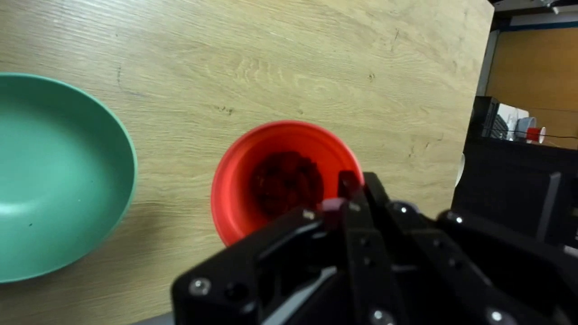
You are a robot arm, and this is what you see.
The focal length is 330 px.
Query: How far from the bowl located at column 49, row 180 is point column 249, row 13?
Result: About 28.5 cm apart.
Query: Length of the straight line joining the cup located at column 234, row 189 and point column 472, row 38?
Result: 92.5 cm or so.
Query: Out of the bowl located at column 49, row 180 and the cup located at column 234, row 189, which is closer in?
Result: The cup is closer to the camera.
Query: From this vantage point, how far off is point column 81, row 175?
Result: Its depth is about 29.2 cm.
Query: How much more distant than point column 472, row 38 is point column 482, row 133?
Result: 46.8 cm, approximately.
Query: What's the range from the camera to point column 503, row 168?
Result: It's about 116.8 cm away.
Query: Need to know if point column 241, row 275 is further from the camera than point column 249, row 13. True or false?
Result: False
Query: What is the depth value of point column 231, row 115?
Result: Point column 231, row 115 sits about 41.9 cm away.
